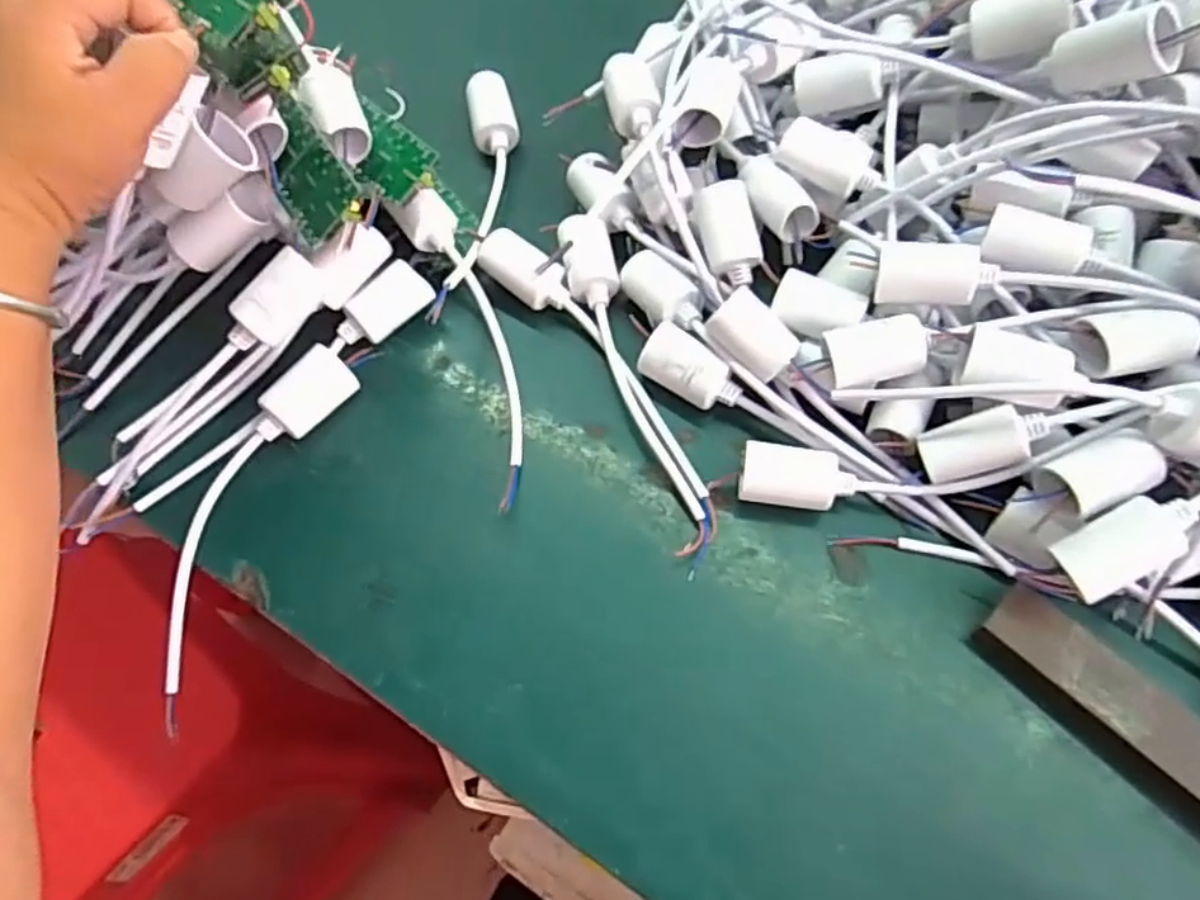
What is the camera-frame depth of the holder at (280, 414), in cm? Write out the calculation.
Opposite edges: (351, 371), (165, 723)
Real size across the line of sight ≈ 20.2 cm
Apparent size = √((351 - 165)² + (723 - 371)²) = 398 px
Focal length ≈ 800 px
Distance = focal length × real size / apparent size = 800 × 20.2 / 398 = 40.6 cm
